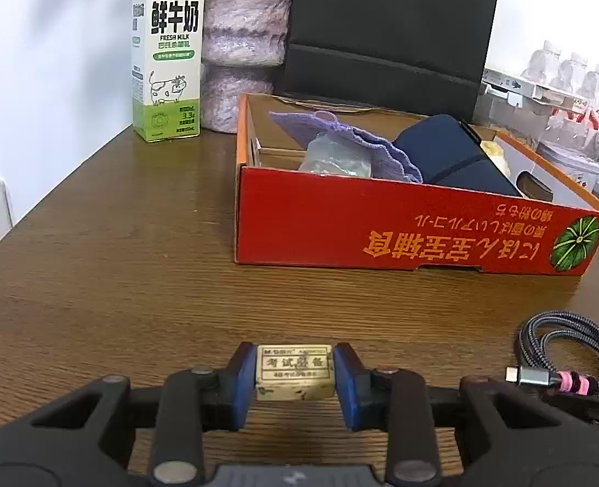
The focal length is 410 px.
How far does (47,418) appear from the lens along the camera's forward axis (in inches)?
2.79

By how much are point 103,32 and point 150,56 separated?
0.771ft

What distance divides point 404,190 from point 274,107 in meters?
0.238

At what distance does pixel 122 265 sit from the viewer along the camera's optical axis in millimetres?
262

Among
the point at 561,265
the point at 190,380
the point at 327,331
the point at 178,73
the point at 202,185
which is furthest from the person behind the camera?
the point at 178,73

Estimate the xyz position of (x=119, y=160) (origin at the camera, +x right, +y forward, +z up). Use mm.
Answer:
(-198, 415, 92)

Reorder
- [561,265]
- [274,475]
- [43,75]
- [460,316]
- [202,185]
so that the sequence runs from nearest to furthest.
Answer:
[274,475], [460,316], [561,265], [202,185], [43,75]

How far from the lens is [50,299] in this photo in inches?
8.75

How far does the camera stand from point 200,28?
431mm

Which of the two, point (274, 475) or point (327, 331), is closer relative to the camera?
point (274, 475)

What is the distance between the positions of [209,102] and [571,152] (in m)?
0.556

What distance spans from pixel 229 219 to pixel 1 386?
0.218 metres

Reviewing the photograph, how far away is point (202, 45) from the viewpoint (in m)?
0.455

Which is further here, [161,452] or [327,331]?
[327,331]

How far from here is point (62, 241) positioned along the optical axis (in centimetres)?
27.6

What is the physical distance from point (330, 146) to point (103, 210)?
0.198m

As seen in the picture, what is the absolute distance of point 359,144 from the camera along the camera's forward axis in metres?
0.311

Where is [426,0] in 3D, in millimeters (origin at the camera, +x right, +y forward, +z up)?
(159, 430, 304)

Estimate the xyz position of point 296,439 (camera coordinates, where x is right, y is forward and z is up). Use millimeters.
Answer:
(-1, 171, -88)

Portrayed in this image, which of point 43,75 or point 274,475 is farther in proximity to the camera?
point 43,75

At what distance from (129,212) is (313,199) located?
0.167 m

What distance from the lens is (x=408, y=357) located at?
222mm

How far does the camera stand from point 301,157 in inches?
18.38
